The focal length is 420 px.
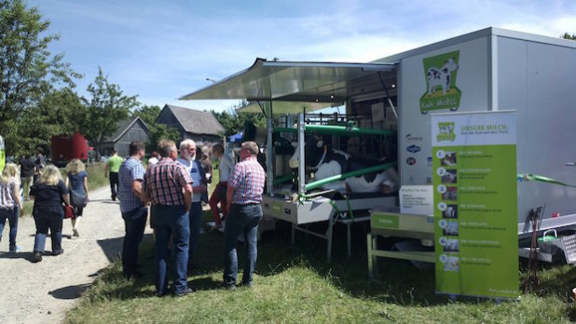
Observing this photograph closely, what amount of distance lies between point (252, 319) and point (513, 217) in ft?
9.22

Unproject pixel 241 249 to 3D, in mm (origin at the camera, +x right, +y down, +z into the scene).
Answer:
(-727, 1388, 6609)

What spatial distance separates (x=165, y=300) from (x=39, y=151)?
1222cm

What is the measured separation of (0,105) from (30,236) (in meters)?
7.71

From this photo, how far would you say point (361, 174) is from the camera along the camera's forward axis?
6.07 meters

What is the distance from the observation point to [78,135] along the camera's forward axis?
30000 mm

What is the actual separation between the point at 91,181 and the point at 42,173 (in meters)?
12.2

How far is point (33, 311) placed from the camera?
475cm

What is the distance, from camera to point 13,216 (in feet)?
23.6

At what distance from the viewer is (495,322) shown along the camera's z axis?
3.84m

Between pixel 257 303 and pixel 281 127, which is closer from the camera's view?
pixel 257 303

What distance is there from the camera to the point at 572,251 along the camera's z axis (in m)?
5.01

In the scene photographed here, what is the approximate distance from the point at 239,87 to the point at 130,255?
2985 mm

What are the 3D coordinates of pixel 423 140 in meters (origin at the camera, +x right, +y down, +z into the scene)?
(1.76, -0.28, 5.44)

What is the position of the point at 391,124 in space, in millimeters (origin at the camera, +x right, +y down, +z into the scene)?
(1774, -644, 7160)

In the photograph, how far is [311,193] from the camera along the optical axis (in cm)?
569

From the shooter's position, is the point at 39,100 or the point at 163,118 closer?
the point at 39,100

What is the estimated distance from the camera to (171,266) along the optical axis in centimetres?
593

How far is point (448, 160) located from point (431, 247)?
1415 mm

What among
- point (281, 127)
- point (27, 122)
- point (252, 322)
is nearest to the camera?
point (252, 322)

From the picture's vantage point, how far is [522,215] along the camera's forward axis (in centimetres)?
504

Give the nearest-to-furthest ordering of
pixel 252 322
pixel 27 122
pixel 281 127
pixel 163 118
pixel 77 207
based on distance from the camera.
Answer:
pixel 252 322 → pixel 281 127 → pixel 77 207 → pixel 27 122 → pixel 163 118

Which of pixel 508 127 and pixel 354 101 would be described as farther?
pixel 354 101
